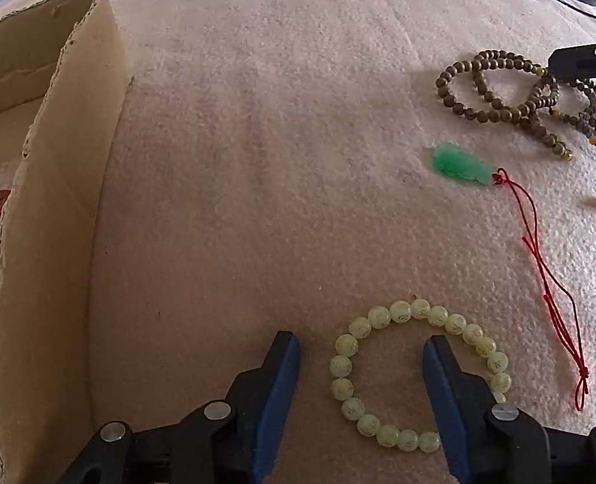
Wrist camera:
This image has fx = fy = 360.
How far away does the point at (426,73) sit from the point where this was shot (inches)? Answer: 6.9 in
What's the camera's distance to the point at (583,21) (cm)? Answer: 24.5 cm
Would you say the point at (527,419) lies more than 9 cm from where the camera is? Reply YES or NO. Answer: NO
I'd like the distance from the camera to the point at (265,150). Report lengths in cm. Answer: 15.1 cm
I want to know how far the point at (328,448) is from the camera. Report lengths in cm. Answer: 10.4 cm
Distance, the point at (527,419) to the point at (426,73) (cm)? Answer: 17.8 cm
